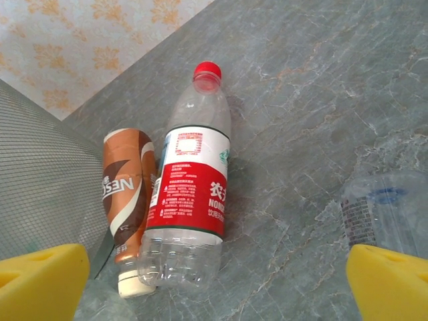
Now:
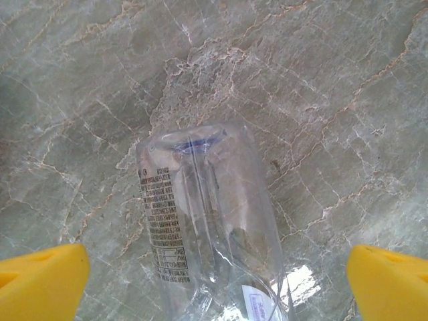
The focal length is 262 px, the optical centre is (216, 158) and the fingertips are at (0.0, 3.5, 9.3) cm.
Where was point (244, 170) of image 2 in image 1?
out of view
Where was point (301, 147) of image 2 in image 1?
out of view
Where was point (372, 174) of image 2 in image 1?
out of view
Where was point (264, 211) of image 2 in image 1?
out of view
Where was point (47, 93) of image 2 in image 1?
[273, 170]
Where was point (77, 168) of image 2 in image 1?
[287, 217]
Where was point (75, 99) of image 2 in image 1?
[290, 173]
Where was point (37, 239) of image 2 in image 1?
[253, 263]
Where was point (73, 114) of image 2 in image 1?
[288, 182]
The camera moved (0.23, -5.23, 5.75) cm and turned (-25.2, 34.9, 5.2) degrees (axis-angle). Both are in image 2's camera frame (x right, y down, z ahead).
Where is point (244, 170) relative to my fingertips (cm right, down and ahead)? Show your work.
Same point in image 1: out of view, so can't triangulate
Estimated depth ≈ 14.5 cm
Right of the camera = (x − centre x) × depth ÷ focal length = (244 − 216) × 14.5 ÷ 262 = 1.5 cm
Down from the camera = (y − centre y) × depth ÷ focal length = (170 − 158) × 14.5 ÷ 262 = 0.7 cm
From the fingertips = (right, down, depth) − fingertips = (1.5, 0.7, 14.5) − (0.0, 3.5, 9.3) = (1.5, -2.8, 5.2) cm
Would closing now pinch that exact spot? no
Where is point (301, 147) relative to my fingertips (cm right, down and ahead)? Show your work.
Same point in image 1: out of view, so can't triangulate
Estimated depth ≈ 14.8 cm
Right of the camera = (x − centre x) × depth ÷ focal length = (301 − 216) × 14.8 ÷ 262 = 4.8 cm
Down from the camera = (y − centre y) × depth ÷ focal length = (147 − 158) × 14.8 ÷ 262 = -0.6 cm
From the fingertips = (right, down, depth) − fingertips = (4.8, -0.6, 14.8) − (0.0, 3.5, 9.3) = (4.8, -4.1, 5.5) cm
Would closing now pinch that exact spot? no
